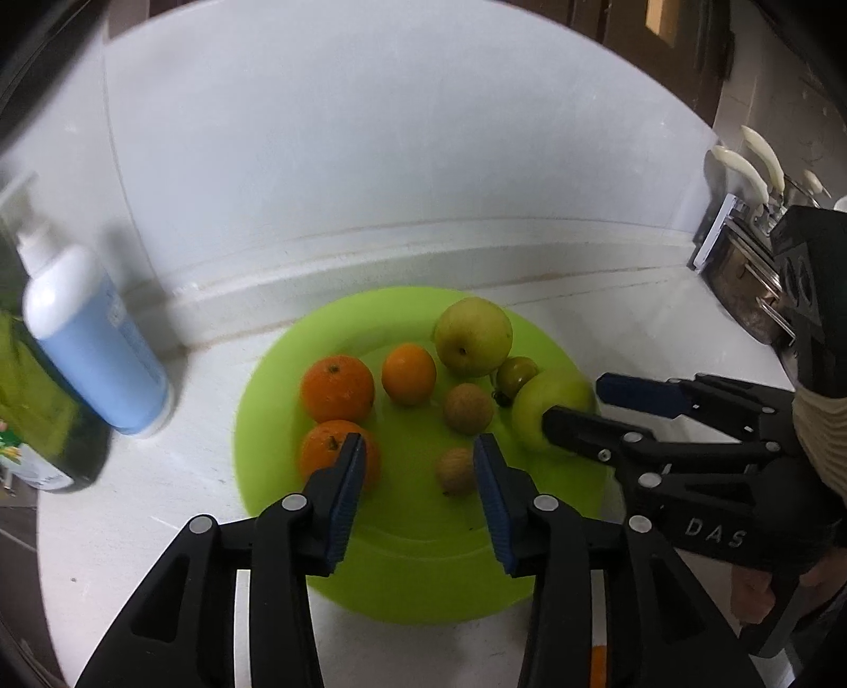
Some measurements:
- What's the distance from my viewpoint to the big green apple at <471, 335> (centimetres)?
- 18.5 centimetres
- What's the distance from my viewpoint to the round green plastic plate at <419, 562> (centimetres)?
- 13.5 centimetres
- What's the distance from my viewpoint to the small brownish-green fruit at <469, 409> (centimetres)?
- 17.6 centimetres
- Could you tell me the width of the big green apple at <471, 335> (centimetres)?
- 4.9 centimetres
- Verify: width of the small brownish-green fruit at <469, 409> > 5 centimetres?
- No
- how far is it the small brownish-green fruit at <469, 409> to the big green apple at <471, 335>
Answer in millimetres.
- 42 millimetres
